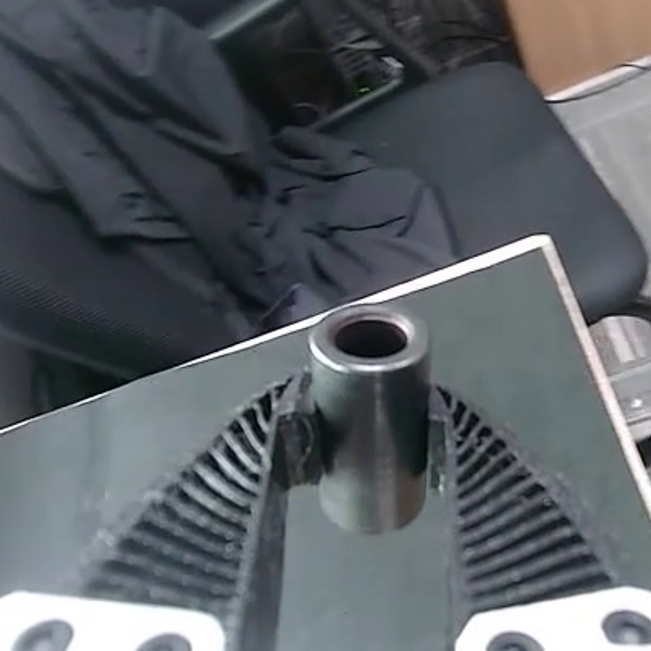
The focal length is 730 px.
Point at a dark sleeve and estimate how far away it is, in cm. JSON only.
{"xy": [369, 406], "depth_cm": 12.0}
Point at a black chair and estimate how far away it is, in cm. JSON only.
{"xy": [21, 246], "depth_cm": 59.9}
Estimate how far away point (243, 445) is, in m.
0.112
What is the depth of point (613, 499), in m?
0.331
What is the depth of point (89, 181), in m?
0.687
